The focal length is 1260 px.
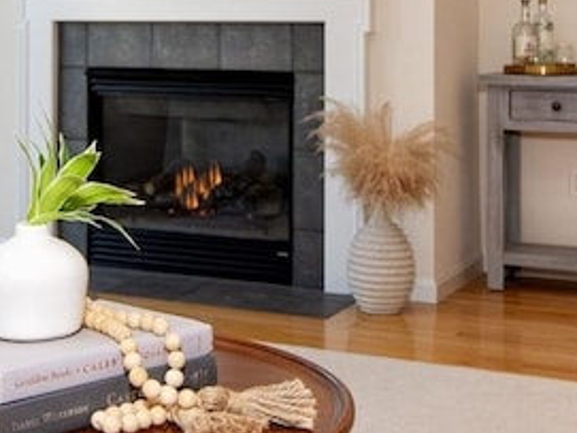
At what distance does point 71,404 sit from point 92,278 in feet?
12.5

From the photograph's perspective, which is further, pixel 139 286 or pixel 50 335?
pixel 139 286

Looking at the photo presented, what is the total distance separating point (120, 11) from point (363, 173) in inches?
52.3

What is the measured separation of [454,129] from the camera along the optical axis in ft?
16.2

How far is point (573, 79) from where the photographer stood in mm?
4675

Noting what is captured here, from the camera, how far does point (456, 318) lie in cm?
446

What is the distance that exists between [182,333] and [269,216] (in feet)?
12.2

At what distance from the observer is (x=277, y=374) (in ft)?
4.68

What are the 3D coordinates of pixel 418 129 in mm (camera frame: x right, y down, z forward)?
(458, -310, 4498)

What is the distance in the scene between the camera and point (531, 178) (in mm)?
5269

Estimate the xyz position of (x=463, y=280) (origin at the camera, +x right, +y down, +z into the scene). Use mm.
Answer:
(692, 252, 5107)

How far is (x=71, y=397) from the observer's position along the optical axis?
3.89 feet

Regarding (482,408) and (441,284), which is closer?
(482,408)

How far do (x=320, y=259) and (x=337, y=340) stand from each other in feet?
2.58

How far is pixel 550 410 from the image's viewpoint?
132 inches

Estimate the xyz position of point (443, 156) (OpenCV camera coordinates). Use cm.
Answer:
(59, -23, 485)

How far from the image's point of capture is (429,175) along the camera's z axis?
14.6 feet

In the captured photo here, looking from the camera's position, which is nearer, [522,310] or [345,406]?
[345,406]

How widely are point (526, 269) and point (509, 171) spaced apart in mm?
401

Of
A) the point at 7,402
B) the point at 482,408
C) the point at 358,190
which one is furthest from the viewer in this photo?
the point at 358,190

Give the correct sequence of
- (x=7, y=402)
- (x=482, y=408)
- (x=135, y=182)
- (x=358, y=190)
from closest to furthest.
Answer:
(x=7, y=402) < (x=482, y=408) < (x=358, y=190) < (x=135, y=182)

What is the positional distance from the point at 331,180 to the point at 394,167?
0.44m

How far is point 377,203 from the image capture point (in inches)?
175
